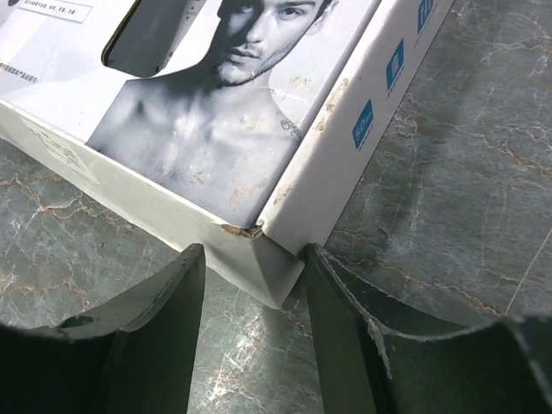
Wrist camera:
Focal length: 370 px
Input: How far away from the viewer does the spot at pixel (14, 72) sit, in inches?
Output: 7.7 inches
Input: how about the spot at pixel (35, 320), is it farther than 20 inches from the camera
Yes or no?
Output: no
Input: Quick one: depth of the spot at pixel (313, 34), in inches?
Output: 5.3 inches
